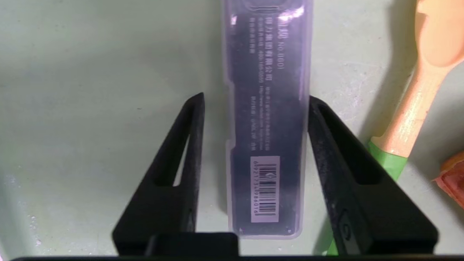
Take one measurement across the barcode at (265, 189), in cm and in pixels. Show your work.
True size ≈ 1.2 cm
Endpoints: (251, 189), (279, 189)
Apparent size = 279 - 251 = 28 px
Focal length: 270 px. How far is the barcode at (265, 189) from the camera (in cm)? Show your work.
Depth = focal length * true size / apparent size = 270 * 1.2 / 28 = 11.6 cm
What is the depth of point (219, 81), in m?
0.123
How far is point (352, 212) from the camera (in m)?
0.081
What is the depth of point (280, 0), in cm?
10.4
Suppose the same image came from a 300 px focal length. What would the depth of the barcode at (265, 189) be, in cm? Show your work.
Depth = focal length * true size / apparent size = 300 * 1.2 / 28 = 12.9 cm
